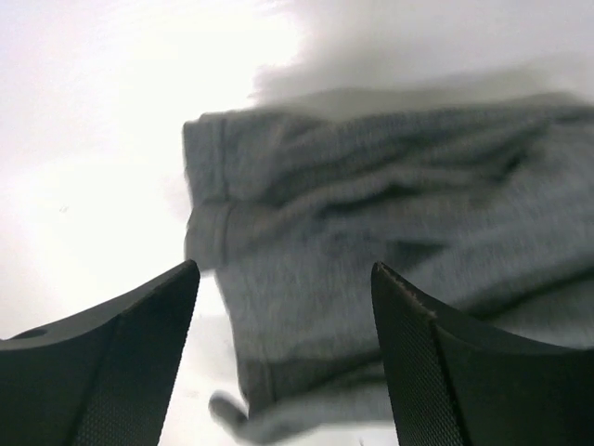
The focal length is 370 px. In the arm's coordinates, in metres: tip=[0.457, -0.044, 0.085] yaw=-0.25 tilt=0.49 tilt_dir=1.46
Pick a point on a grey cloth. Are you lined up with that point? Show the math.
Grey cloth: at (469, 199)
Going straight down, the gripper lands at: (291, 226)
Error right in the image ≈ 0.086 m
Error up in the image ≈ 0.018 m
Image right, in the arm's axes = (cos(yaw), sin(yaw)) = (cos(-0.25), sin(-0.25)) = (0.969, -0.247)
Image up, in the arm's axes = (-sin(yaw), cos(yaw)) = (0.247, 0.969)
Move = error right × image right + error up × image up = 0.086 × (0.969, -0.247) + 0.018 × (0.247, 0.969) = (0.088, -0.004) m
New position = tip + move = (0.457, -0.044) + (0.088, -0.004) = (0.545, -0.048) m
Distance to move = √(0.088² + (-0.004)²) = 0.088 m
Lined up (within 0.02 m)? 0.088 ≥ 0.02, so no
